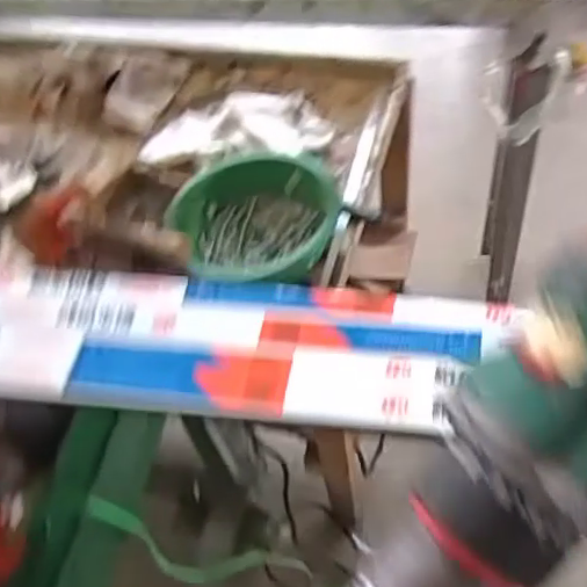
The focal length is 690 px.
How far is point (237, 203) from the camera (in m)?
0.853
